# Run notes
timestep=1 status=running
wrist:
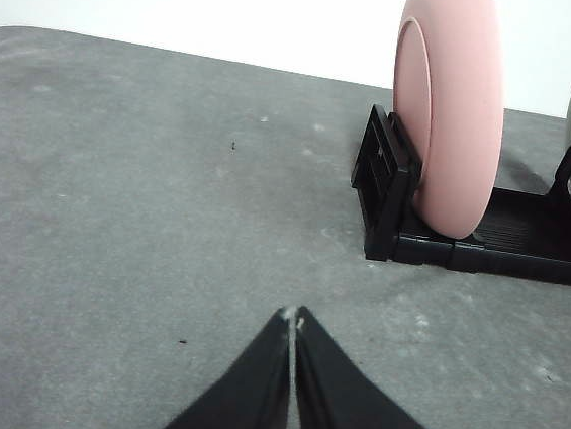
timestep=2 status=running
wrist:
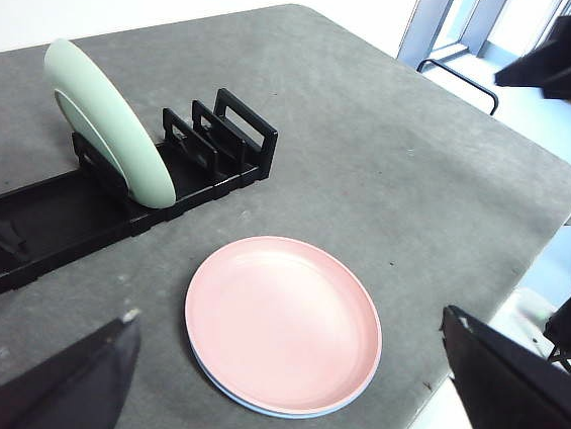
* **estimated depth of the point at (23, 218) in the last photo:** 20 in.
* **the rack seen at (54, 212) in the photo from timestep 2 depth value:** 21 in.
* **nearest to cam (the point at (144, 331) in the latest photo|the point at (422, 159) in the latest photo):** The point at (144, 331) in the latest photo.
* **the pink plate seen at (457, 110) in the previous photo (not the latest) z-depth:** 10 in.
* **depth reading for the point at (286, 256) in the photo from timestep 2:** 21 in.
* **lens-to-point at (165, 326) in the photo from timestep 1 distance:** 10 in.
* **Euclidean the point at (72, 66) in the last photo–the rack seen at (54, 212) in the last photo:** 8 in.
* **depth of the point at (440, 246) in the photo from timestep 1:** 14 in.
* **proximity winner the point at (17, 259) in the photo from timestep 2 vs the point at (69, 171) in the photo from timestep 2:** The point at (17, 259) in the photo from timestep 2.
